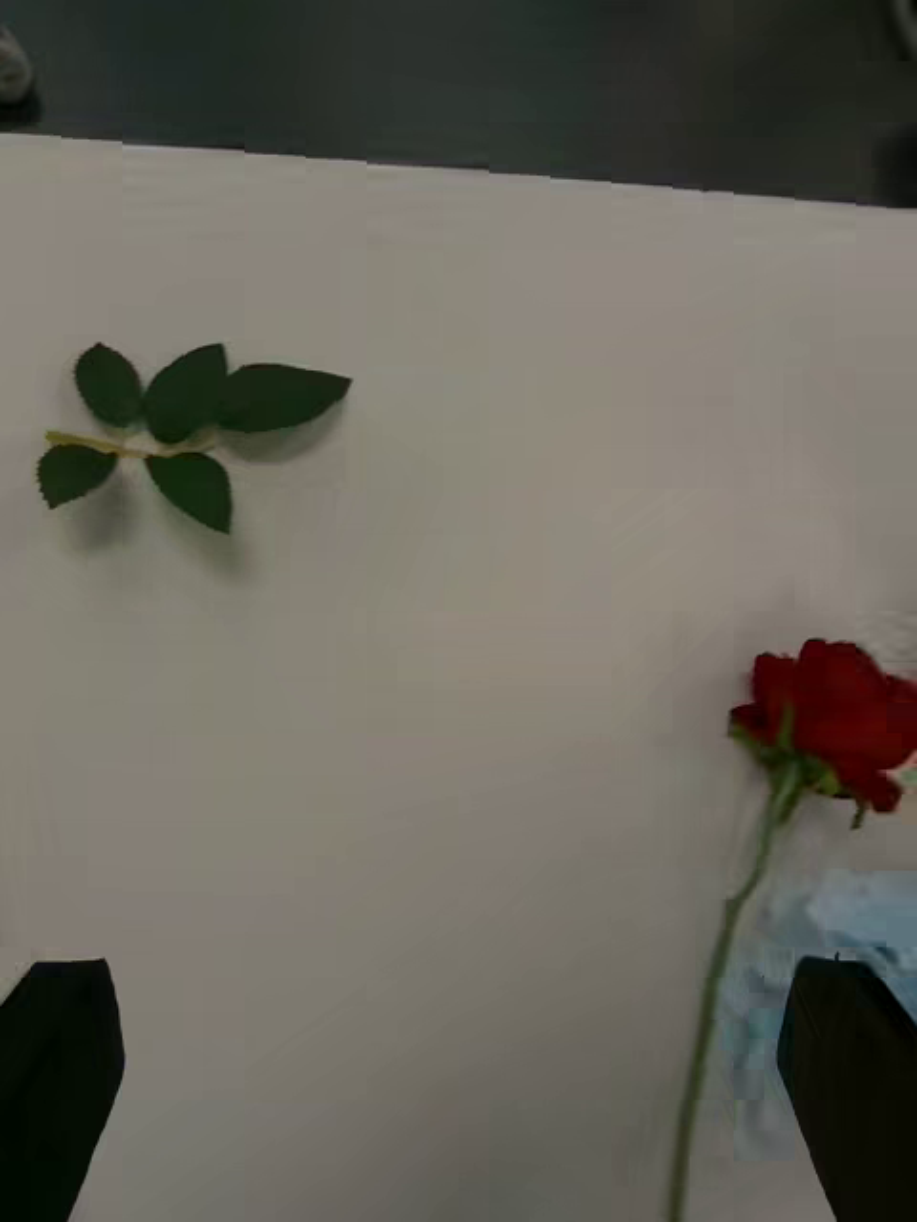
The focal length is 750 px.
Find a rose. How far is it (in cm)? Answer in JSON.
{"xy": [839, 711], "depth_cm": 36.0}
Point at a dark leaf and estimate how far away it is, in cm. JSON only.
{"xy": [205, 489], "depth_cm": 31.9}
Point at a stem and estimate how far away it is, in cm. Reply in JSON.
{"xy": [788, 787], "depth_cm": 38.3}
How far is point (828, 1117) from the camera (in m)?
0.09
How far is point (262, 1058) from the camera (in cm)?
29.6
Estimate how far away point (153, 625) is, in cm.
32.4
